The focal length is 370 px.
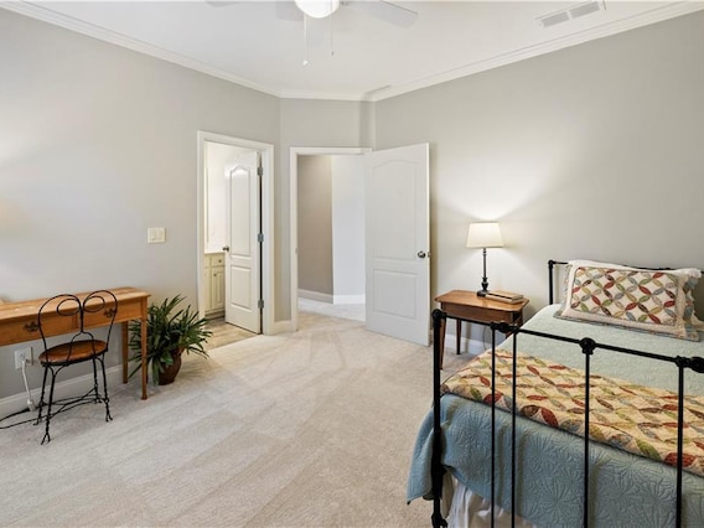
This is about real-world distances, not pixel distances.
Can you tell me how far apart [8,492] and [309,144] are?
12.6 feet

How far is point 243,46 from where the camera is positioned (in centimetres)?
323

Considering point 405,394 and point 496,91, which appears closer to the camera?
point 405,394

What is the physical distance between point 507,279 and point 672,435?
8.32 ft

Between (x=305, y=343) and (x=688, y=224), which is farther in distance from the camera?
(x=305, y=343)

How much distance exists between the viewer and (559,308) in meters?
2.80

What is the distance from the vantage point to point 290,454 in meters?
2.13

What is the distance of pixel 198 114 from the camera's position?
3.60 m

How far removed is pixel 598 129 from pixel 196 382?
12.9 feet

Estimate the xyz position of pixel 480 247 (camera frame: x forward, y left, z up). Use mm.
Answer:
(3345, -1166, 151)

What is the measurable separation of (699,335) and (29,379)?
14.6 ft

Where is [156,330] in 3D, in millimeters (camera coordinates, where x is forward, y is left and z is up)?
(3025, 1595, -544)

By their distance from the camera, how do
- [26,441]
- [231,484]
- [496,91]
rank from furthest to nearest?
[496,91] → [26,441] → [231,484]

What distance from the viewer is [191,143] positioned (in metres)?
3.54

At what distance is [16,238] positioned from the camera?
2.59 meters

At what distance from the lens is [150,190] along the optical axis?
326 cm

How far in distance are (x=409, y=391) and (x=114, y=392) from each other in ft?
7.71

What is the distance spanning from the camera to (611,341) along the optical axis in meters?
2.11

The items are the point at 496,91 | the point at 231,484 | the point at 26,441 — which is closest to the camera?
the point at 231,484

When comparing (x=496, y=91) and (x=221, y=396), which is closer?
(x=221, y=396)

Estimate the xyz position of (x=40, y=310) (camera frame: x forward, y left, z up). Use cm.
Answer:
(229, 193, -29)

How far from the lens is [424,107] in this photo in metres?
4.05

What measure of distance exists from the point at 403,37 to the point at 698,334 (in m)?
2.96
